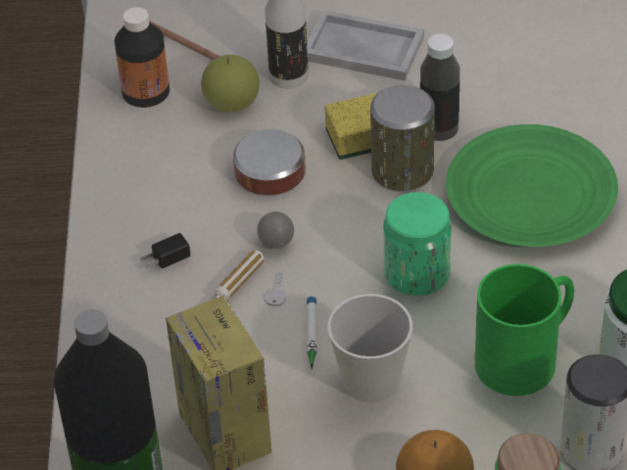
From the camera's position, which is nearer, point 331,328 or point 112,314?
point 331,328

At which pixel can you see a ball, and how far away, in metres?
[275,230], 2.226 metres

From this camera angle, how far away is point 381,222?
227.9 centimetres

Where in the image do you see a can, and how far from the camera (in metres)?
(595, 413), 1.947 metres

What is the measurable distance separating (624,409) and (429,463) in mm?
202

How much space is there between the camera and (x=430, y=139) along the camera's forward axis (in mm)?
2269

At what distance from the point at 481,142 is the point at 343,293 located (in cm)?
27.6

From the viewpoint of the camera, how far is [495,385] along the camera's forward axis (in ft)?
6.877

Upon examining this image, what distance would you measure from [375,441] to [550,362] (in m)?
0.204

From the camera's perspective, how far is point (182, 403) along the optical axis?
2061mm

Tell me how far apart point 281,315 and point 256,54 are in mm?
439

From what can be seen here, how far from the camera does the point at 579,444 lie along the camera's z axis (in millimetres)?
1992

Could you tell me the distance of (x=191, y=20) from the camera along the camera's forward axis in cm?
253.5

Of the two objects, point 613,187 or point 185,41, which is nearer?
point 613,187

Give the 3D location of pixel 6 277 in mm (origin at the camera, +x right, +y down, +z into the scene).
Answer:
(-541, 75, 3453)

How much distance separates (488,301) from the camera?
2.095 m

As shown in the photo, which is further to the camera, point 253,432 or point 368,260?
point 368,260

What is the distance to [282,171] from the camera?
2292 millimetres

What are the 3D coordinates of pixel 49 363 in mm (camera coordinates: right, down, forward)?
(-446, 218, 3315)
